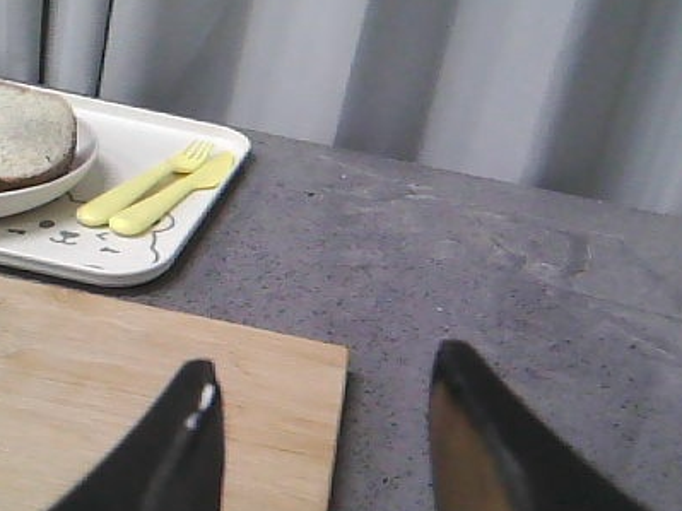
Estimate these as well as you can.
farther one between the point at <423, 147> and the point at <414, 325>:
the point at <423, 147>
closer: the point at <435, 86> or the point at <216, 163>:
the point at <216, 163>
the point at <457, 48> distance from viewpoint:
75 centimeters
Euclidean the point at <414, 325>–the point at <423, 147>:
34 centimeters
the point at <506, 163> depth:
75 centimeters
